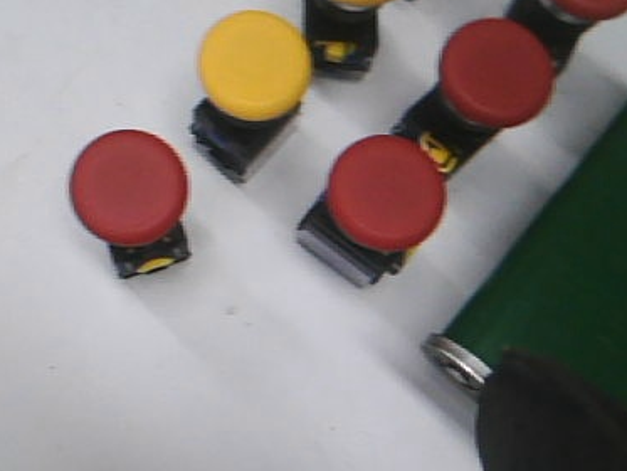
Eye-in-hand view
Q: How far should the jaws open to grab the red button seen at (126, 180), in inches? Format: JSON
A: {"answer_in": 1.5}
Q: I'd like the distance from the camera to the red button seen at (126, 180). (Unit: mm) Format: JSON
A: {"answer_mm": 260}
